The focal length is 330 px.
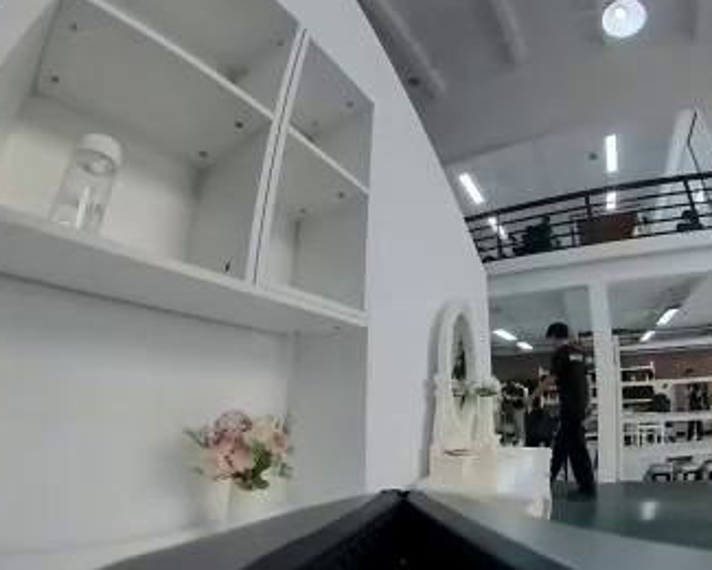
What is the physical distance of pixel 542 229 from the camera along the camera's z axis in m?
4.05

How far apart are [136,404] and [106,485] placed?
15.1 centimetres

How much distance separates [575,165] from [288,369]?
19.866ft

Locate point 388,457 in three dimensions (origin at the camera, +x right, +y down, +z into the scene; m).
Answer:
(0.106, 0.591, 1.034)

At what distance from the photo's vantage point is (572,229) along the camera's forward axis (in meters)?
3.76

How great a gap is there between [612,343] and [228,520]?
4049 mm

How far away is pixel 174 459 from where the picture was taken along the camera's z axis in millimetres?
539

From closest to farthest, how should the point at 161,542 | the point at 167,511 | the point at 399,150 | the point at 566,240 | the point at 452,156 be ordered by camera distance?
the point at 161,542
the point at 167,511
the point at 399,150
the point at 566,240
the point at 452,156

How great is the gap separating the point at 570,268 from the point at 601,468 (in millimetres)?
2410

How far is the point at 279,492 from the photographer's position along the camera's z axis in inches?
27.13

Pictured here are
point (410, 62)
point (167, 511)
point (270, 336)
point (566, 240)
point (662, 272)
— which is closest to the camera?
point (167, 511)

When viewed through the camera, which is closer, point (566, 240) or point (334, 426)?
point (334, 426)

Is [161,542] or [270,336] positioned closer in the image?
[161,542]

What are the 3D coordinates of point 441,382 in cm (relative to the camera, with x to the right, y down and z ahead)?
(36.2, 41.2, 133.0)

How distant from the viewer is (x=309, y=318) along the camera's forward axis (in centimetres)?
63.0

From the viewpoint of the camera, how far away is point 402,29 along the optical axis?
4118mm

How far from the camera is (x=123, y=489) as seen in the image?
1.475 feet

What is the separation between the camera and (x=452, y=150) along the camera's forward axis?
515.1cm

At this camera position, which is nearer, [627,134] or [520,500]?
[520,500]

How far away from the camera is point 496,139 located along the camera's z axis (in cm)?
482.9

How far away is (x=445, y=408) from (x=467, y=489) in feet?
1.27

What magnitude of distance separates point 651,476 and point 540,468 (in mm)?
3252

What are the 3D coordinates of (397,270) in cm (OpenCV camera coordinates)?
(16.0, -5.8, 128.4)
